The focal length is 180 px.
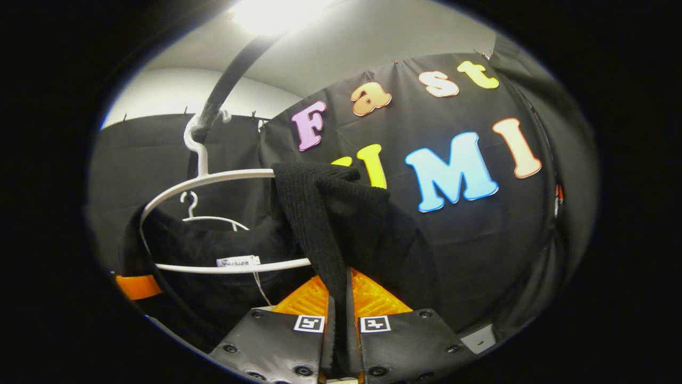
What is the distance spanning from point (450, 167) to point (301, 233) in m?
0.69

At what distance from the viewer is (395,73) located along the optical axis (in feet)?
2.29

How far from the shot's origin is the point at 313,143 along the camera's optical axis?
3.095 feet

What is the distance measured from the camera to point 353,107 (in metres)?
0.83

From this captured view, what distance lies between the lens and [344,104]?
864mm

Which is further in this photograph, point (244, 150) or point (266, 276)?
point (244, 150)

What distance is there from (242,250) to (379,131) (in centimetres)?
80.0

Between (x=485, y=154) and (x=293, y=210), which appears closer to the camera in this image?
(x=293, y=210)

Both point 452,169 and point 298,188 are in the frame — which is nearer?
point 298,188

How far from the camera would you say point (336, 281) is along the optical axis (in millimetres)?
101

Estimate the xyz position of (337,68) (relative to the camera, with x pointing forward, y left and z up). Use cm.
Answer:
(169.9, 6.7, 198.6)

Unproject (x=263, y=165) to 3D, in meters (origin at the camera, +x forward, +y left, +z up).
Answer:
(1.078, 0.549, 0.245)

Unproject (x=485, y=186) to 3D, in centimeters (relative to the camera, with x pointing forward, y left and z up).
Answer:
(50.8, -58.0, 4.5)

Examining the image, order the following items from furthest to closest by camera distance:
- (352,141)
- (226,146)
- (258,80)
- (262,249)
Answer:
(258,80), (226,146), (352,141), (262,249)

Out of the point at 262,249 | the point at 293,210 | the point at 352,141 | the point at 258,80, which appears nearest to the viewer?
the point at 293,210

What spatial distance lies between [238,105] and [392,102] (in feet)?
6.98

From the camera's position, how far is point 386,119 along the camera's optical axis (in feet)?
2.44

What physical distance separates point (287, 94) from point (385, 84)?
7.167ft

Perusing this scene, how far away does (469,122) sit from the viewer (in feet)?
1.73

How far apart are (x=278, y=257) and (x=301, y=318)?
84mm

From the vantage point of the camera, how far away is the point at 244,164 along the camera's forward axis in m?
1.11

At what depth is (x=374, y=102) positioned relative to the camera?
2.528 ft

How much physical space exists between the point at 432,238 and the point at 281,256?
67.3 centimetres
